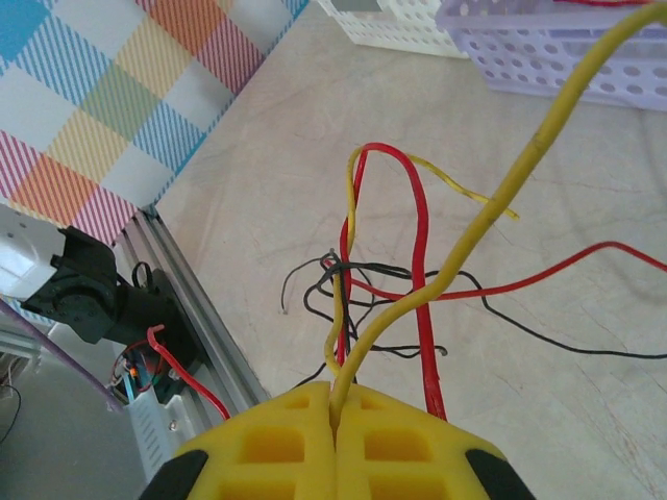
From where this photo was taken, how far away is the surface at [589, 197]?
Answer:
about 252 millimetres
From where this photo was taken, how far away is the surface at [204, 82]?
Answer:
about 690 millimetres
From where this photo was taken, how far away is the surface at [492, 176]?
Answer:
about 302 millimetres
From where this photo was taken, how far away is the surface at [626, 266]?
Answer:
about 223 millimetres
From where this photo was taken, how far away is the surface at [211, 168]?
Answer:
about 611 millimetres
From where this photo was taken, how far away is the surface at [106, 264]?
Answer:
about 406 millimetres
